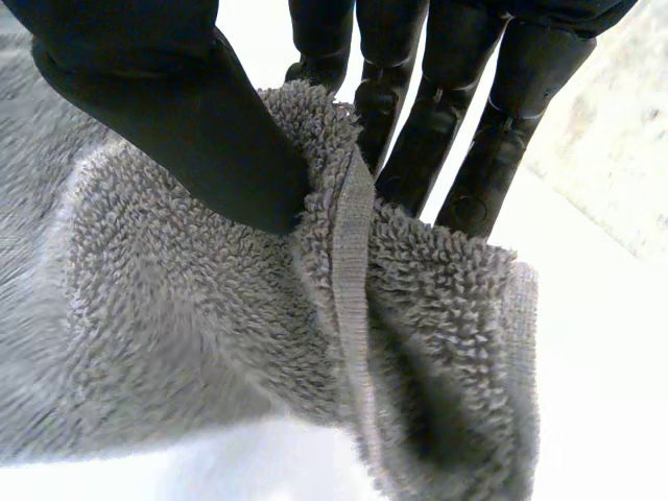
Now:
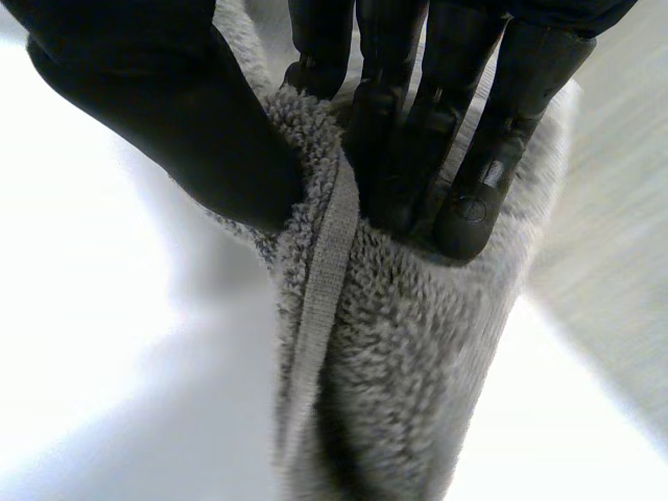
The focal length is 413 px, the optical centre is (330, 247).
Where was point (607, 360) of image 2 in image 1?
out of view
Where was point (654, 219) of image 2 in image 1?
out of view
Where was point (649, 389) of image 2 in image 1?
out of view
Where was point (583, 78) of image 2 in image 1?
out of view
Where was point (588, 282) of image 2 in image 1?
out of view
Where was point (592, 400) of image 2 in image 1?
out of view
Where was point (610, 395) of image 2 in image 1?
out of view
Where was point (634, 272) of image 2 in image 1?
out of view
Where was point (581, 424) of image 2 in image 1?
out of view
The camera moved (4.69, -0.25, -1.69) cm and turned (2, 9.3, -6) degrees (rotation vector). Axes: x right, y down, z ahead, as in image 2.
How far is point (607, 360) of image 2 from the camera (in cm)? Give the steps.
Same point in image 1: out of view, so can't triangulate
Depth by eye: about 57.1 cm
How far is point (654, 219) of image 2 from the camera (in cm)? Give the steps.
Same point in image 1: out of view, so can't triangulate
Depth by eye: about 52.6 cm
